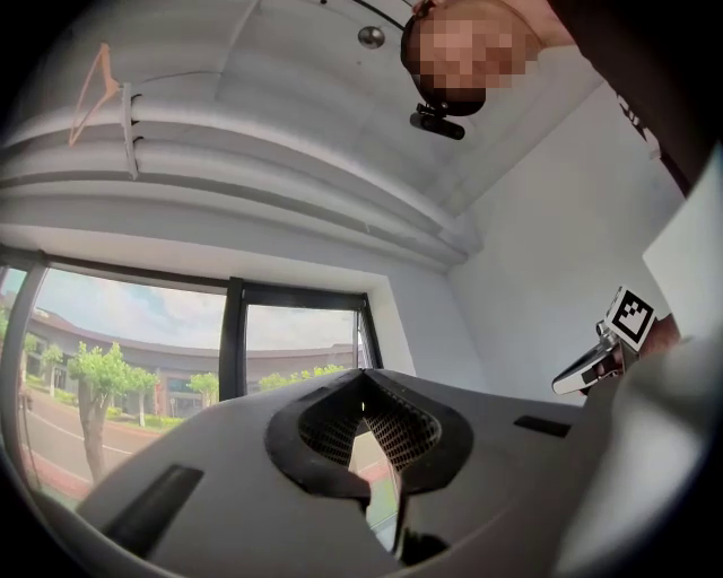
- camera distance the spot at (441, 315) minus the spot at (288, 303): 0.350 meters
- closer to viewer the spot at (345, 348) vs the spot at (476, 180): the spot at (345, 348)
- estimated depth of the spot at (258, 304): 0.880 meters
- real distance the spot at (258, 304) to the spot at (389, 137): 2.076 meters
